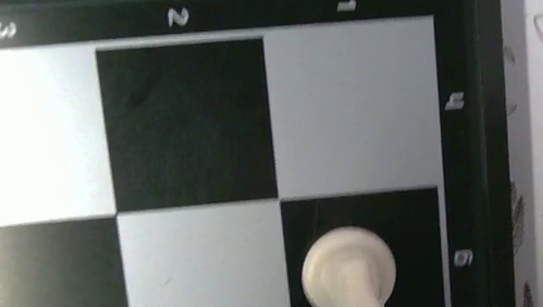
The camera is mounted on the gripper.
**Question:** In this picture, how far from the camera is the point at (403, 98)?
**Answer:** ~104mm.

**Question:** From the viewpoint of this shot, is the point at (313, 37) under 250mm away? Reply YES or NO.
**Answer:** YES.

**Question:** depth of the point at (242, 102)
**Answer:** ~106mm.

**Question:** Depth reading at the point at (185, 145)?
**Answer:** ~107mm.

